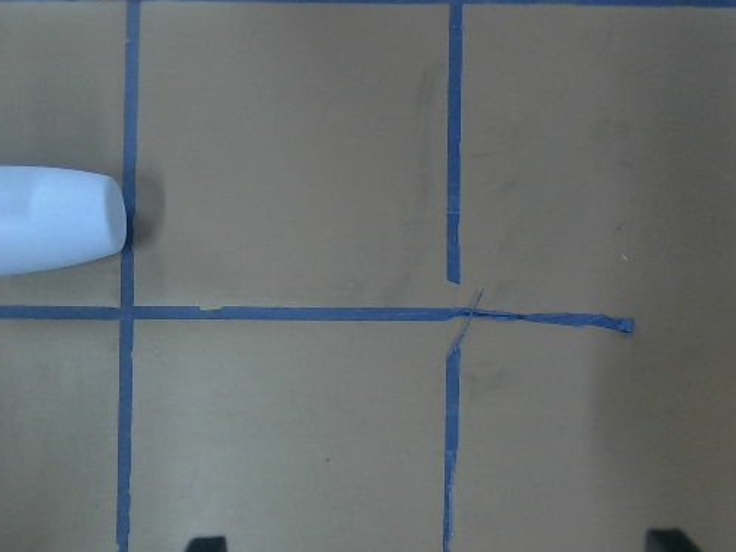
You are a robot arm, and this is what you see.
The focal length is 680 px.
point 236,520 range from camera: 51 cm
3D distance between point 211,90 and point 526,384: 33 cm
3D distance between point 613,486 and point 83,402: 40 cm
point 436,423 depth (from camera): 51 cm
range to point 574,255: 52 cm
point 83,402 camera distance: 51 cm
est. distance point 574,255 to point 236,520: 32 cm
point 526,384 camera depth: 51 cm
